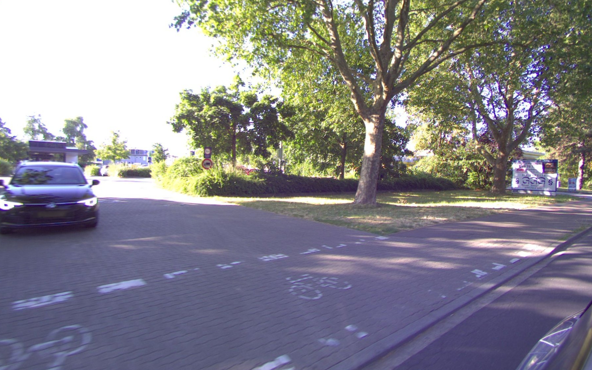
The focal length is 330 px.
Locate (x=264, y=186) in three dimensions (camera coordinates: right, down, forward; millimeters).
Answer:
(-1808, 67, 18858)

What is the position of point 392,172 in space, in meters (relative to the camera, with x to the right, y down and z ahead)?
(8.99, -1.10, 30.61)

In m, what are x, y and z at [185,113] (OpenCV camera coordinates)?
(-5.83, -3.61, 16.99)

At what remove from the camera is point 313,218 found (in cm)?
1013

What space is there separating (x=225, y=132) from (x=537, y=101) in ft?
79.6

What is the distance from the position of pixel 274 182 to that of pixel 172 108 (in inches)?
276

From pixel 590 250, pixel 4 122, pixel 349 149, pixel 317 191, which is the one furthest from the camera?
pixel 4 122

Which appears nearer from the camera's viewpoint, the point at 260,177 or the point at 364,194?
the point at 364,194

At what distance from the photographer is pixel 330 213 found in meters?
10.9

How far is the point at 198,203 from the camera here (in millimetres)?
12955

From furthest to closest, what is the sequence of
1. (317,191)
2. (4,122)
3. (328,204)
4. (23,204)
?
1. (4,122)
2. (317,191)
3. (328,204)
4. (23,204)

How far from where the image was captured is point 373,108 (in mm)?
14582

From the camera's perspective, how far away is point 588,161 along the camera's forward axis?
43.1 meters

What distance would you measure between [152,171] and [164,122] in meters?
4.29

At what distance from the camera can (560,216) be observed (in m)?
12.7

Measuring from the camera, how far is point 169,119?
18858mm

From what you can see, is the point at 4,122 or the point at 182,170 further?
the point at 4,122

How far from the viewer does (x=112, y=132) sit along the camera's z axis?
158 ft

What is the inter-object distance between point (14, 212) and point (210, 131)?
13.4 meters

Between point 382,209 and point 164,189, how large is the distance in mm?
12495

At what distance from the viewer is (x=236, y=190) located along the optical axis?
57.9 feet

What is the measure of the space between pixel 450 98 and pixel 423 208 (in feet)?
43.4

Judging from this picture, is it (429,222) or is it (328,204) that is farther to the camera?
(328,204)
